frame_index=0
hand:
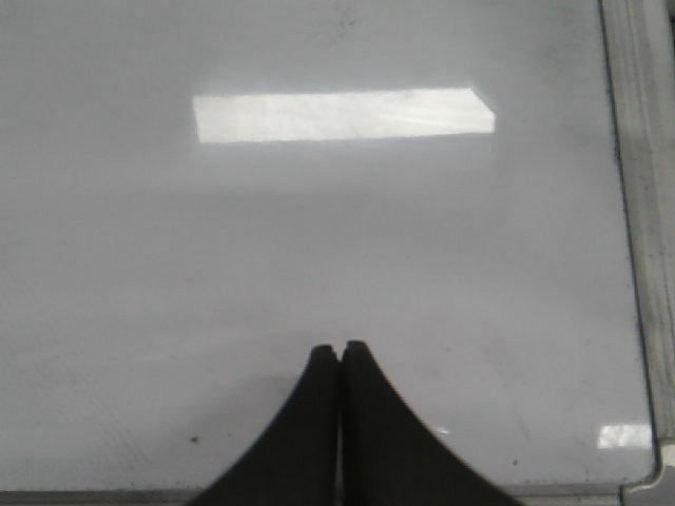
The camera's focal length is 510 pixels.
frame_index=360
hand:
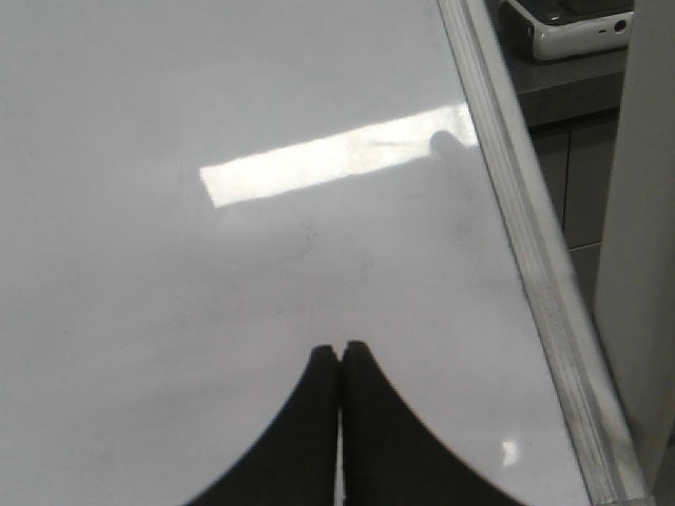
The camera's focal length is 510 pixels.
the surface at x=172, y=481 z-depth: 7.8 inches
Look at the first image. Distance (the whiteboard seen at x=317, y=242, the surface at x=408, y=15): 3.1 inches
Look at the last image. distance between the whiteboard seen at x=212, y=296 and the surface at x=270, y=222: 1.6 inches
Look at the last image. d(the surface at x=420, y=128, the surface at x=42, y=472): 8.2 inches
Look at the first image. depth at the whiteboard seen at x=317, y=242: 5.9 inches
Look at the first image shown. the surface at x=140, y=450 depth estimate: 5.3 inches
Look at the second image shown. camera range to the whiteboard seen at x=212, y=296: 8.5 inches
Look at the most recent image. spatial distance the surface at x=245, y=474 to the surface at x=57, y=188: 8.2 inches
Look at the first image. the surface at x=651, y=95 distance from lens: 6.2 inches
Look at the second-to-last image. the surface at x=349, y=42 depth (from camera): 6.4 inches
